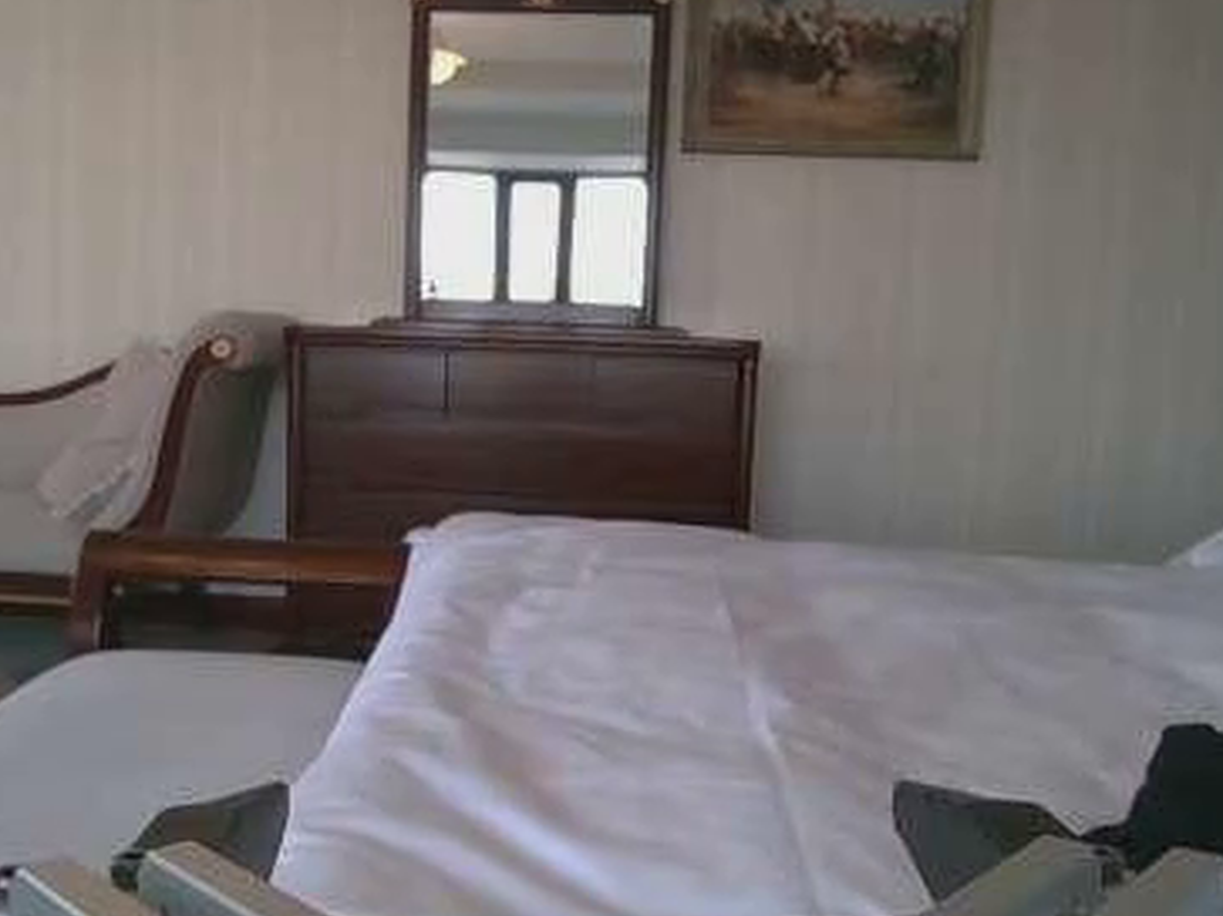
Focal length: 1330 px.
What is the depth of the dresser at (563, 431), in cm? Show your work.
Physical size: about 112.4 cm
Edges: (291, 431), (753, 431)
Size in pixels = 753 - 291 = 462 px
Distance from the camera = focal length * physical size / size in pixels = 1330 * 112.4 / 462 = 323.6 cm
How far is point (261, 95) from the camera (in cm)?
363.6
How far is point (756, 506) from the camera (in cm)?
371.1
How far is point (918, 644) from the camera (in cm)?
115.5
